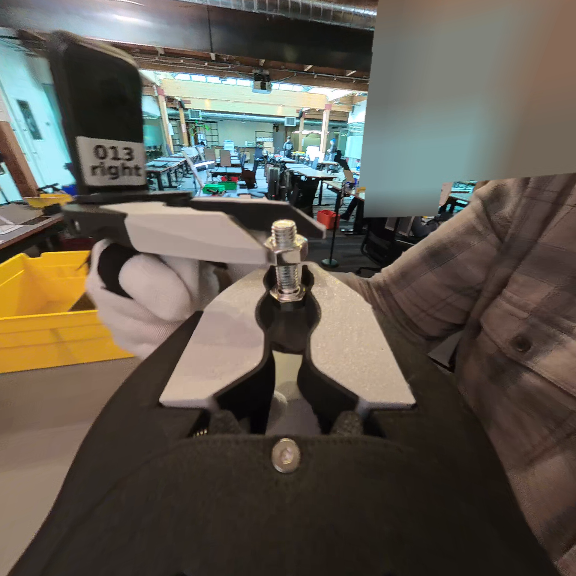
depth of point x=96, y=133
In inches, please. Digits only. 6.0
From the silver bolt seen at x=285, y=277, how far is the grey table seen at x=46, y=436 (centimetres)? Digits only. 36.9
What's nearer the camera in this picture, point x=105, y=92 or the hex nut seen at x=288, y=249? hex nut seen at x=288, y=249
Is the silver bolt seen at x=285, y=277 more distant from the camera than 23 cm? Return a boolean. false
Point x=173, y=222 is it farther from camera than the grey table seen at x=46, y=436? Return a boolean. false
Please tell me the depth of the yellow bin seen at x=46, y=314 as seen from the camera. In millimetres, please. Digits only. 303
